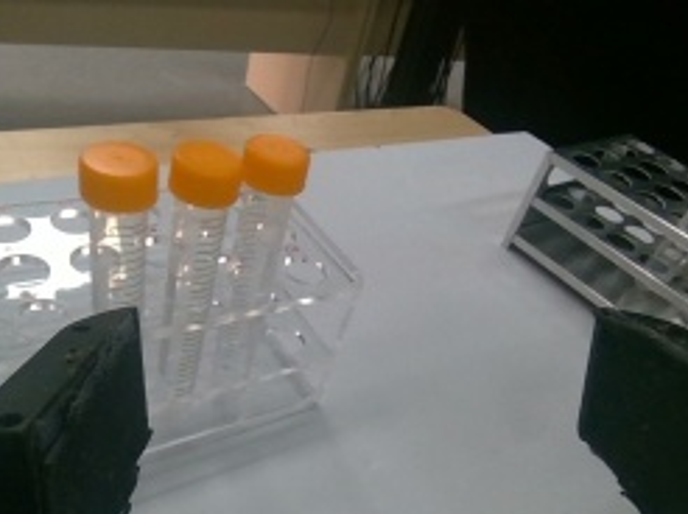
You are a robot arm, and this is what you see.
Is the orange cap @ x=118, y=163's width under 2in? Reply YES or NO. YES
